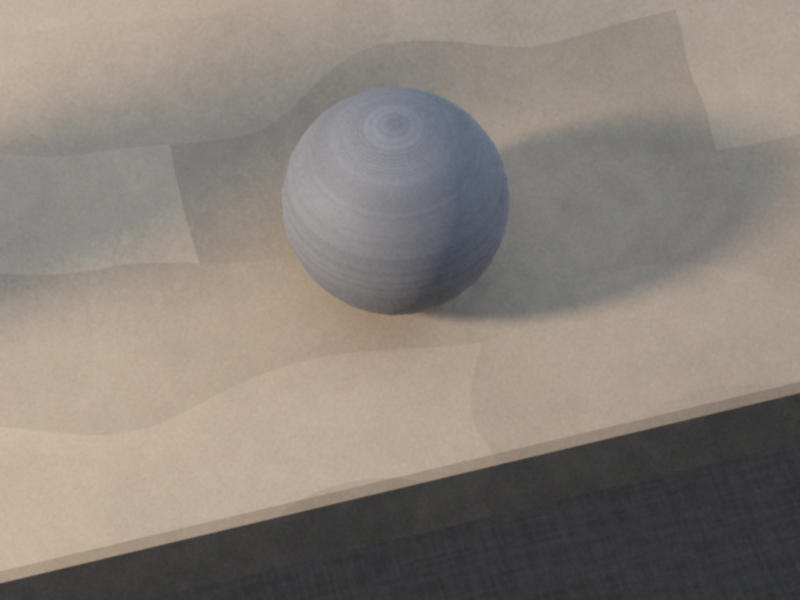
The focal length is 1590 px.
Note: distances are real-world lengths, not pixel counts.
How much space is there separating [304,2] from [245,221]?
0.281 ft

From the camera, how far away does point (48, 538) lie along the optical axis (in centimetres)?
37.5

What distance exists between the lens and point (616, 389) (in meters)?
0.40

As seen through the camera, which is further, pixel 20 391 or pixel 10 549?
pixel 20 391

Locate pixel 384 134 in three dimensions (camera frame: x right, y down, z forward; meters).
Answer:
(-0.004, -0.039, 0.372)

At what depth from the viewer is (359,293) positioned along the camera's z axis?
1.256 feet

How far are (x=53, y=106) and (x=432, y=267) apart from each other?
0.14 metres

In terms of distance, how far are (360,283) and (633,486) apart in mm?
859

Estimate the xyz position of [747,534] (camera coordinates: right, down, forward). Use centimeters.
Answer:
(25.8, 17.4, 118.0)

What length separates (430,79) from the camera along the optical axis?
460 mm

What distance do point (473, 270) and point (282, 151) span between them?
8.6 centimetres

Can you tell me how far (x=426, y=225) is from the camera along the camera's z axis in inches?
14.58

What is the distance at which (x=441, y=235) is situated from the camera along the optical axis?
0.37 metres

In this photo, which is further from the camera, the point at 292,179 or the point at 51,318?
the point at 51,318

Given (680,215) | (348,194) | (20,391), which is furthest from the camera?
(680,215)

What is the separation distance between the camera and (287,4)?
18.88 inches

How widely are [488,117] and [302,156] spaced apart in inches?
3.37

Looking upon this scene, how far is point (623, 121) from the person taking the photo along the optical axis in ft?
1.47

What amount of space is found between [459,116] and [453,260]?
36mm

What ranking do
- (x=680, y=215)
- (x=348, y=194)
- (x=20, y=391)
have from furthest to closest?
(x=680, y=215) > (x=20, y=391) > (x=348, y=194)

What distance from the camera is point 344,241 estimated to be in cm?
37.4

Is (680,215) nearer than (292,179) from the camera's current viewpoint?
No

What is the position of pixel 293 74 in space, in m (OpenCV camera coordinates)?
(-0.031, -0.066, 0.462)
